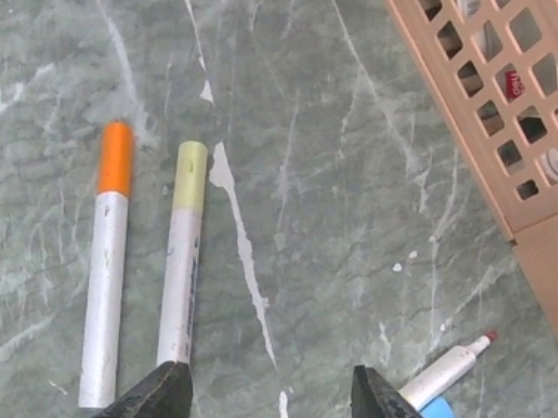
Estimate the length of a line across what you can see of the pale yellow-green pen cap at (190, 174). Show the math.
Actual span ≈ 2.8 cm
Edges: (188, 207), (193, 140)
Apparent span = sqrt((193 - 188)^2 + (207 - 140)^2) = 67 px
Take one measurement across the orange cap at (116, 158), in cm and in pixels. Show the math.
Actual span ≈ 2.9 cm
Edges: (113, 190), (120, 122)
Apparent span = sqrt((120 - 113)^2 + (190 - 122)^2) = 68 px
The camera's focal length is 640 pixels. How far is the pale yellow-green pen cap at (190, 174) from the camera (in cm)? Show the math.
Depth = focal length * actual span / apparent span = 640 * 2.8 / 67 = 26.7 cm
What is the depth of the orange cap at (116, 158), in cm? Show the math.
Depth = focal length * actual span / apparent span = 640 * 2.9 / 68 = 27.3 cm
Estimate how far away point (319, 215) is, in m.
0.29
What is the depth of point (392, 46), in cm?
32.0
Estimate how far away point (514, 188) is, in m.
0.30
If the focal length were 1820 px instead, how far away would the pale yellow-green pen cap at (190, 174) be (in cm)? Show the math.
Depth = focal length * actual span / apparent span = 1820 * 2.8 / 67 = 76.1 cm
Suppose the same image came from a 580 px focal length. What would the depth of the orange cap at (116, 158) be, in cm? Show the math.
Depth = focal length * actual span / apparent span = 580 * 2.9 / 68 = 24.7 cm
